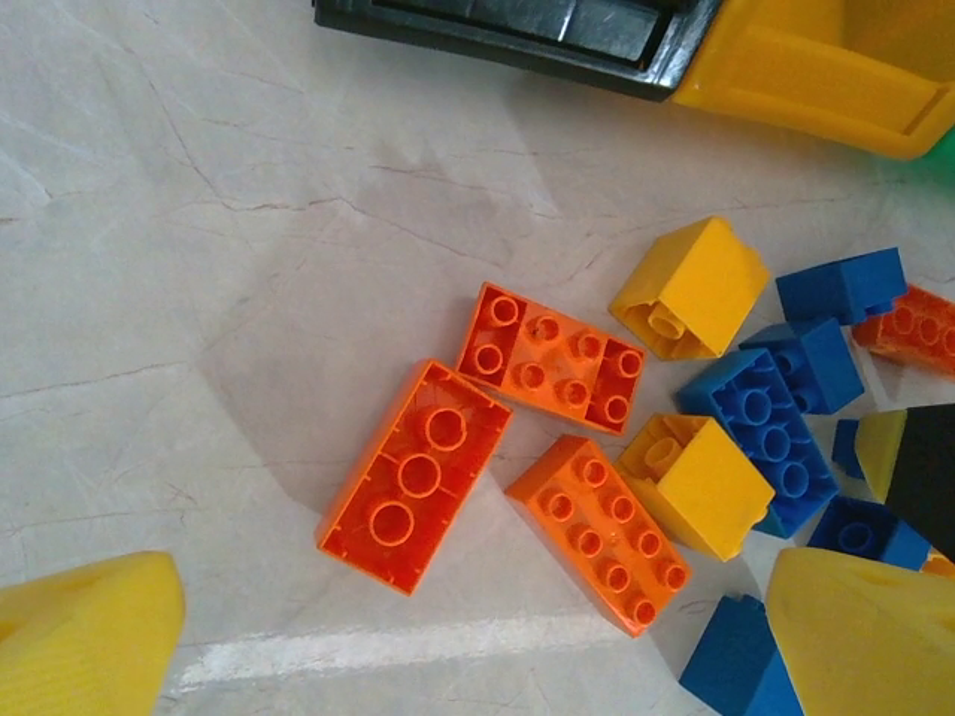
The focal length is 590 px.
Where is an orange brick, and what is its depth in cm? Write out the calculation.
Position in the image: (602, 533)
Endpoints: (542, 457), (660, 609)
Size in pixels = sqrt((660 - 542)^2 + (609 - 457)^2) = 192 px
Physical size ≈ 6.5 cm
Depth = focal length * physical size / size in pixels = 590 * 6.5 / 192 = 20.0 cm
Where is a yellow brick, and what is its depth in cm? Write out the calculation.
Position in the image: (697, 282)
Endpoints: (651, 349), (735, 235)
Size in pixels = sqrt((735 - 651)^2 + (349 - 235)^2) = 142 px
Physical size ≈ 5.0 cm
Depth = focal length * physical size / size in pixels = 590 * 5.0 / 142 = 20.8 cm
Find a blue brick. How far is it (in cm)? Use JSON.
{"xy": [734, 671], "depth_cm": 20.6}
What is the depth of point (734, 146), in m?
0.24
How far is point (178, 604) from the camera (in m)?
0.09
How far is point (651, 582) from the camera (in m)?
0.20
